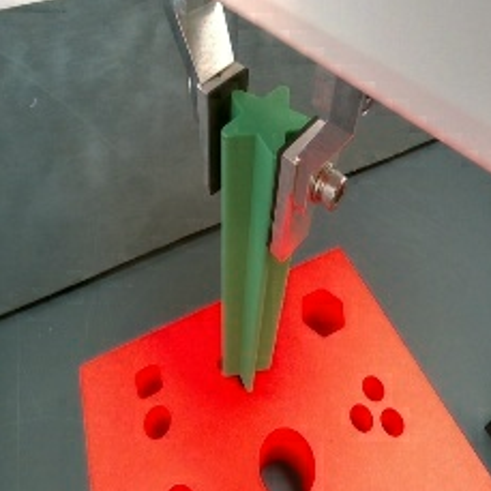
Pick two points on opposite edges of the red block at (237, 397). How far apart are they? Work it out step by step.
Physical span ≈ 24.5 cm
Edge pixels: (84, 397), (436, 397)
Span in pixels = 436 - 84 = 352 px
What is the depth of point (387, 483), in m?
0.203
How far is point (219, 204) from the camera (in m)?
0.375
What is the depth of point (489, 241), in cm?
36.5
